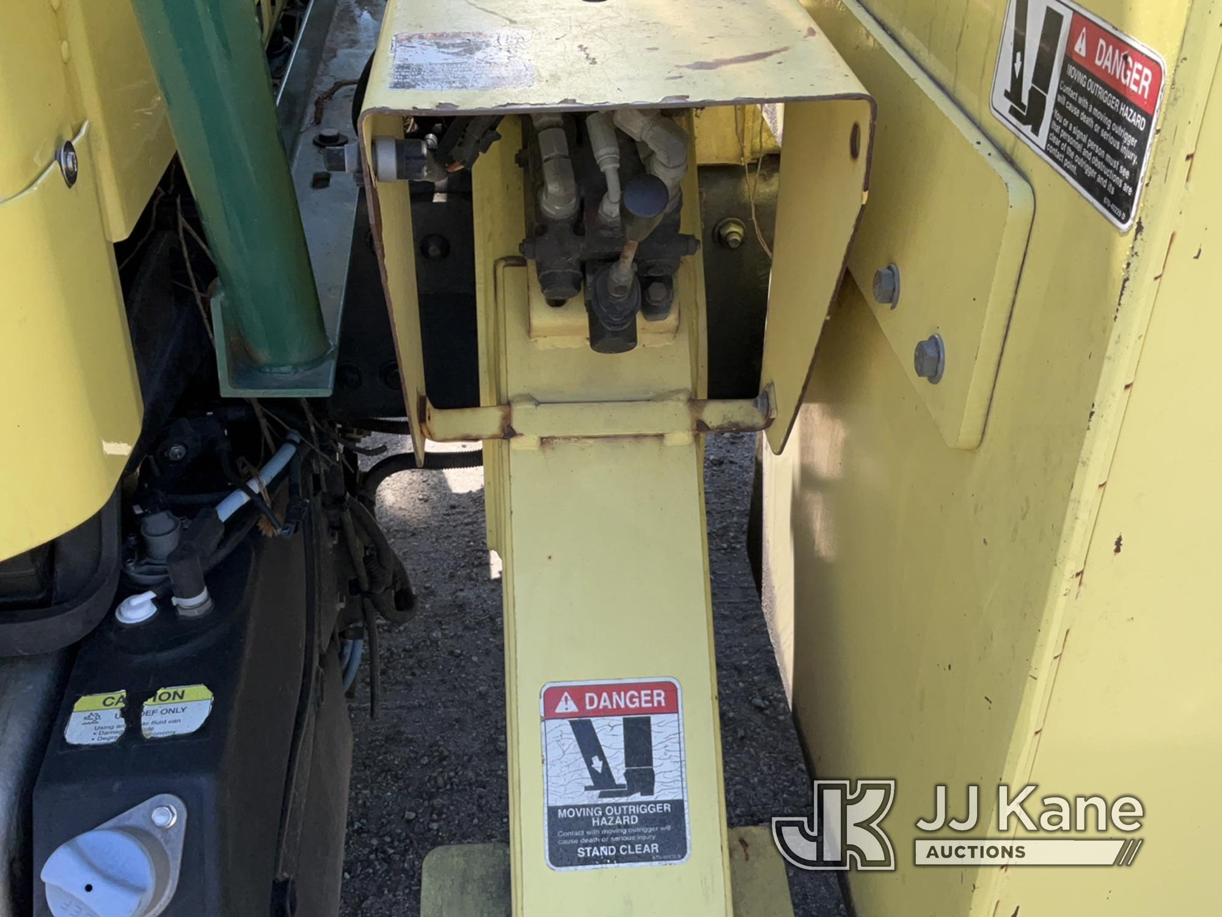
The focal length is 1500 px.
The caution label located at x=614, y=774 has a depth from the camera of 120 cm.
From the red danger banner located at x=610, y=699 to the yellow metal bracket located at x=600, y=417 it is 24 cm.
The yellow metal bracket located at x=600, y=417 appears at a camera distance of 128 cm.
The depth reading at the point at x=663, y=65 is 106 cm.
